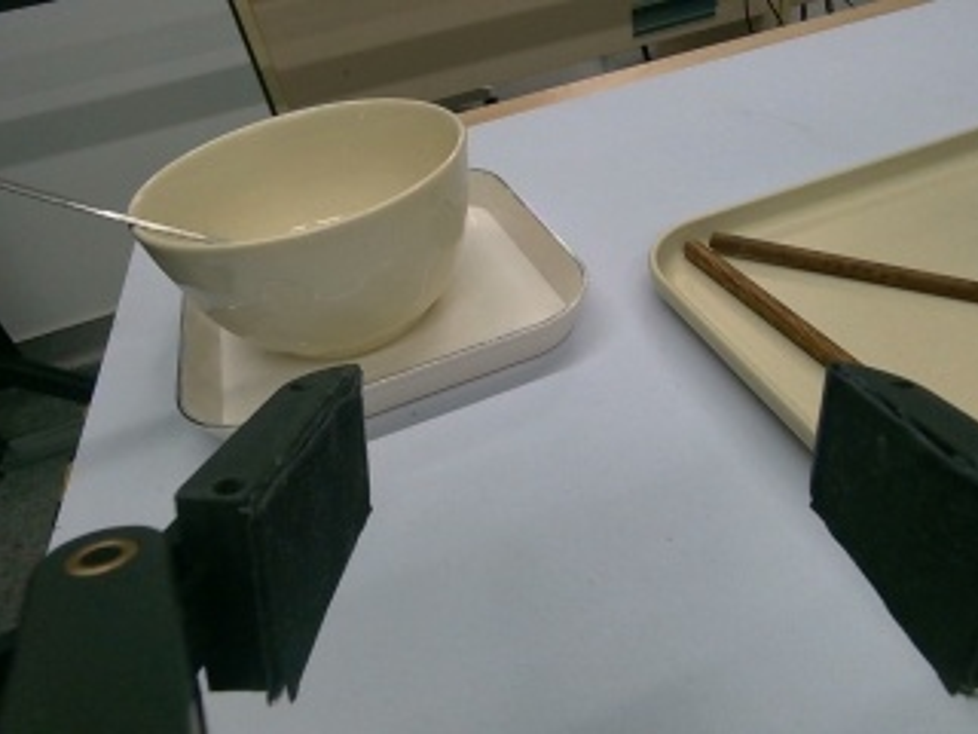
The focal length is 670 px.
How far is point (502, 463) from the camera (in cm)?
20.4
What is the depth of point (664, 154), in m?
0.36
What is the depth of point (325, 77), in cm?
132.8
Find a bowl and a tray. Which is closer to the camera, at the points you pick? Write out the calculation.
Bowl: at (325, 191), depth ≈ 28.9 cm
Tray: at (521, 328), depth ≈ 22.7 cm
Compare the depths: 22.7 < 28.9
Closer to the camera: tray
